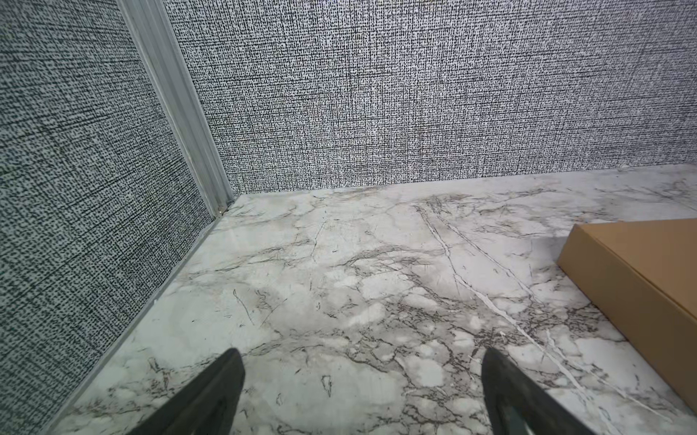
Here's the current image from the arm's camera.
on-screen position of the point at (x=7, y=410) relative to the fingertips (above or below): Below.
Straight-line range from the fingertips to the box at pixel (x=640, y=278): 9.6 in.
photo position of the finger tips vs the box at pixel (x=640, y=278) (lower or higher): Lower.
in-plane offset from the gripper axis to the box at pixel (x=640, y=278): 8.8 in right, then 1.4 in down.
